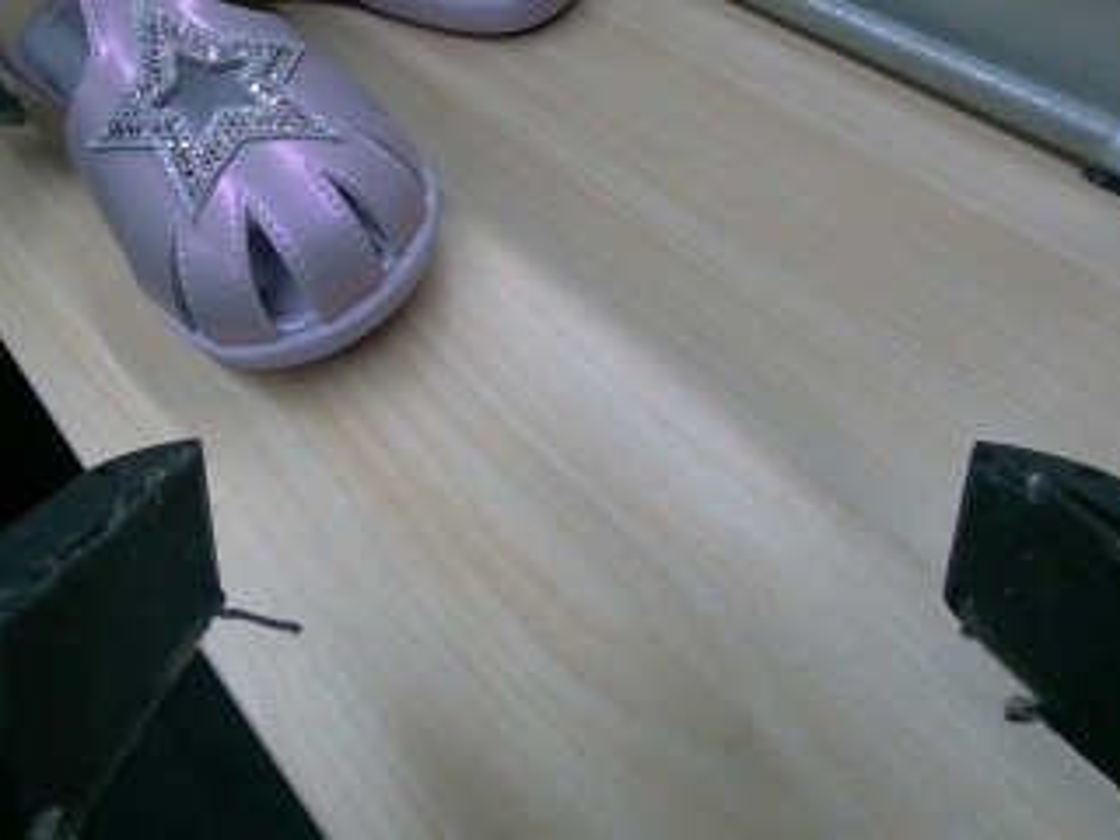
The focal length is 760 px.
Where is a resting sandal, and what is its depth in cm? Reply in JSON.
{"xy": [264, 187], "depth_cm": 14.1}
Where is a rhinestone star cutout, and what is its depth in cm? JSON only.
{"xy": [271, 113], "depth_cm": 14.7}
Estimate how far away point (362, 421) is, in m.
0.163
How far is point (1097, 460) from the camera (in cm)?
14.3
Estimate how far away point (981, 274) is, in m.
0.167
